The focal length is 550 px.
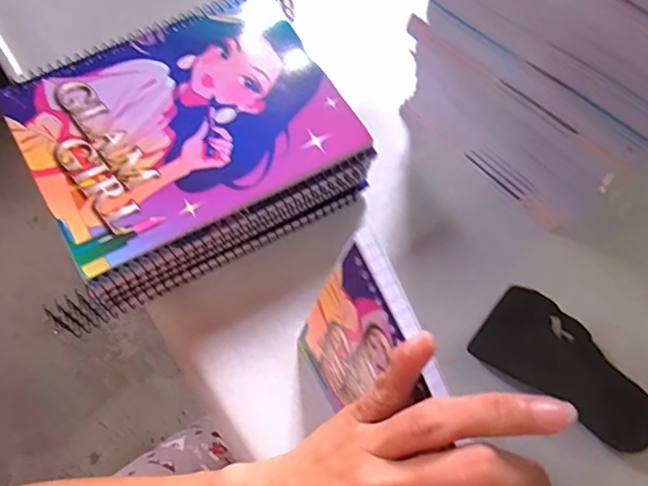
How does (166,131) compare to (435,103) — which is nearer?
(166,131)

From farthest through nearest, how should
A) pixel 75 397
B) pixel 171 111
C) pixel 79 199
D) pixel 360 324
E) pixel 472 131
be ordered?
pixel 75 397
pixel 472 131
pixel 171 111
pixel 79 199
pixel 360 324

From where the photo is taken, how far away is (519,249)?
386 mm

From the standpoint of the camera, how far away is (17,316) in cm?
109.2

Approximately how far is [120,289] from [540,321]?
0.266m

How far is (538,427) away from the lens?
18.0 cm

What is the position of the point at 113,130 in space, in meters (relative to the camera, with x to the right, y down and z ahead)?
(-0.131, -0.069, 0.341)

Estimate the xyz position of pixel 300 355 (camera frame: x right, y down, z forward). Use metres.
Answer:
(-0.015, 0.073, 0.351)

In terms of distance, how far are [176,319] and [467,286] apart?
196 mm

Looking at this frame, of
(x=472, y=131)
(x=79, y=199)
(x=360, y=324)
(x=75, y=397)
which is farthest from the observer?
(x=75, y=397)

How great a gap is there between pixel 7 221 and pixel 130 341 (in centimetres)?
36.9

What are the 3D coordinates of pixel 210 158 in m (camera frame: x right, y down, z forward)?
(-0.071, -0.052, 0.343)

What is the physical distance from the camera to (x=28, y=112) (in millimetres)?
337

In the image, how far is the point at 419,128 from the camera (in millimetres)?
426

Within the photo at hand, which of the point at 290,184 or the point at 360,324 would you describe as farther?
the point at 290,184

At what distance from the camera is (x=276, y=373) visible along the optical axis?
0.347 m

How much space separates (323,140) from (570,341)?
0.204m

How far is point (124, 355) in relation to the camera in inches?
43.20

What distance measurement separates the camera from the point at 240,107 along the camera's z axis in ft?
1.182

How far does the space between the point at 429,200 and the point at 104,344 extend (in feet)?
3.015

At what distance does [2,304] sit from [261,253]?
949 millimetres

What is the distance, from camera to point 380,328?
9.16 inches
